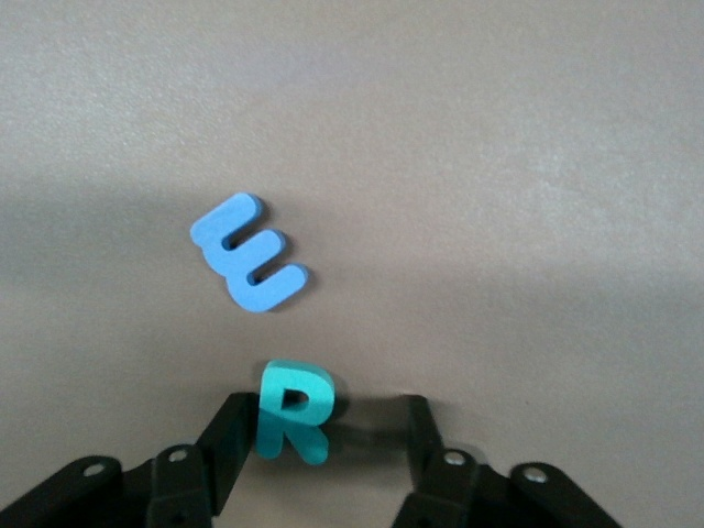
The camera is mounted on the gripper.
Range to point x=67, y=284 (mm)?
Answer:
143 millimeters.
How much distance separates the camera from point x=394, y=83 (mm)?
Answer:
134 millimeters.
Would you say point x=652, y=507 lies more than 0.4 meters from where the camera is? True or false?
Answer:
False.
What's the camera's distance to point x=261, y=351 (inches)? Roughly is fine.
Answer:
6 inches.
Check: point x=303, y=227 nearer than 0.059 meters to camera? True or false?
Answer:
False.
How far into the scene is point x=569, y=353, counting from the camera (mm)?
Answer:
146 millimeters.
